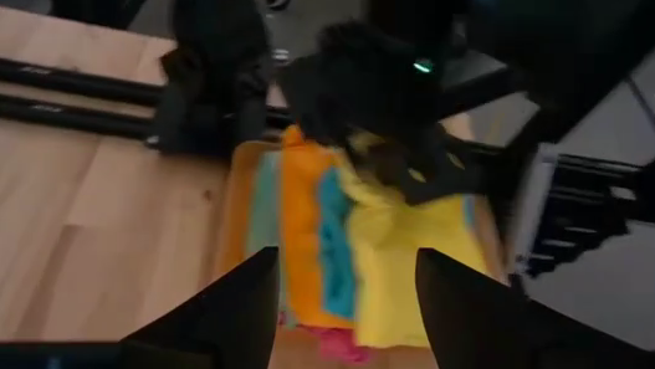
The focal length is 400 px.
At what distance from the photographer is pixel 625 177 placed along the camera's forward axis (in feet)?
1.929

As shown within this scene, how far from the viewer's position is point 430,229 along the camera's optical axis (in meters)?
0.305

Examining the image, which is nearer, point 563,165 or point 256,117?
point 256,117

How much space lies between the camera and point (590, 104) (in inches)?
16.26

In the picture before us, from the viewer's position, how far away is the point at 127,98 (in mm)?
482

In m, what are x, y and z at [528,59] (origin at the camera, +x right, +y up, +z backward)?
(0.103, 0.064, -0.209)

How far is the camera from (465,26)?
221mm

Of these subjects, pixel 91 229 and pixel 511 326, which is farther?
pixel 91 229

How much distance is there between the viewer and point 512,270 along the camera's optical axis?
1.517ft

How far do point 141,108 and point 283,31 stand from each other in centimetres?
184.0

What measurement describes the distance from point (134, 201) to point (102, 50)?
24.3cm

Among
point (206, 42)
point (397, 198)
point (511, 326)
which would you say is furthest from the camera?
point (206, 42)

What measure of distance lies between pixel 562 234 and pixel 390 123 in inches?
17.74

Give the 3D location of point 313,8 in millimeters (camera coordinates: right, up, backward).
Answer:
(-82, 1028, -2385)

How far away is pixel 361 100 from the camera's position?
0.269 metres

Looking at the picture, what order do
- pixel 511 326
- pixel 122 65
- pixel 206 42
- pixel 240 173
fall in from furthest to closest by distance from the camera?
pixel 122 65 > pixel 240 173 > pixel 206 42 > pixel 511 326

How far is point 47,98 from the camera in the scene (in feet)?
1.505

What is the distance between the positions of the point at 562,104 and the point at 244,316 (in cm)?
44.6

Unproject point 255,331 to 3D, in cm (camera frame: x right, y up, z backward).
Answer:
(-1.4, -2.9, -7.7)

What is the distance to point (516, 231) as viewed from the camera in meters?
0.464

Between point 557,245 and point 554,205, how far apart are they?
75 millimetres

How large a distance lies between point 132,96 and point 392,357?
41.6cm
